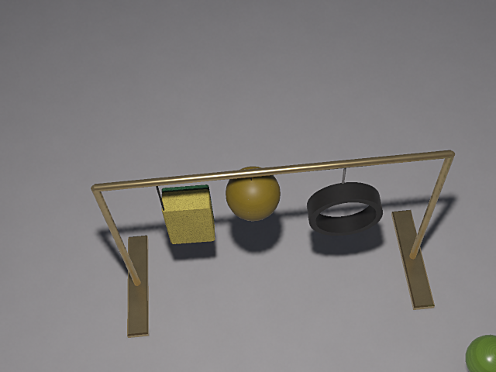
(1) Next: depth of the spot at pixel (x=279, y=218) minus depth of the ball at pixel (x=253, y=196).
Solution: ~27.9 centimeters
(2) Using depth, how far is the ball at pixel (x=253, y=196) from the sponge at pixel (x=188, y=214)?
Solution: ~9.9 centimeters
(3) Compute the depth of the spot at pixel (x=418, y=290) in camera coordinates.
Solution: ~97.8 centimeters
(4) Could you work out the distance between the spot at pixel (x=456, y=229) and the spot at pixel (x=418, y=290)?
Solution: ~13.0 centimeters
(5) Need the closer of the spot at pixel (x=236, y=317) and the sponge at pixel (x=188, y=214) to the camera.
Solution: the sponge at pixel (x=188, y=214)
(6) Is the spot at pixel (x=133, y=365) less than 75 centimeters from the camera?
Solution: no
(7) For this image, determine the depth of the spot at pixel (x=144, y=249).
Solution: ~103.2 centimeters
